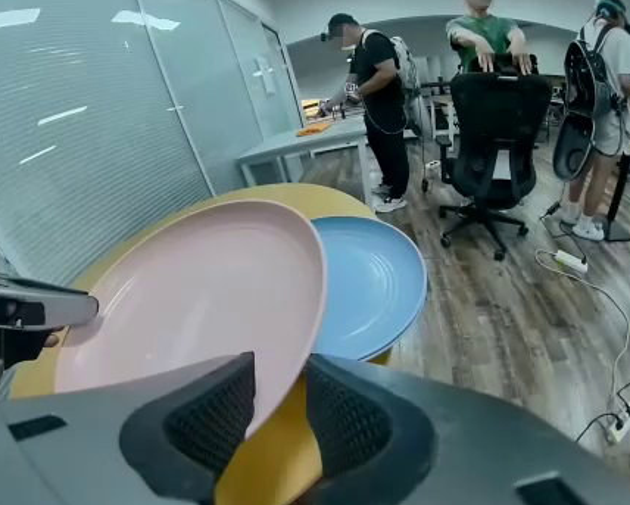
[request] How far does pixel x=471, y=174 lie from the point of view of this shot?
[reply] 114.7 cm
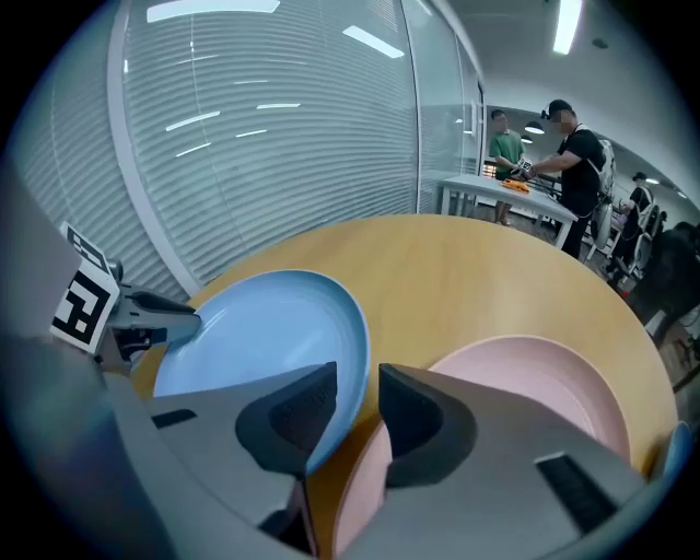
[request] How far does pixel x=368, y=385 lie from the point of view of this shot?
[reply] 12.9 cm
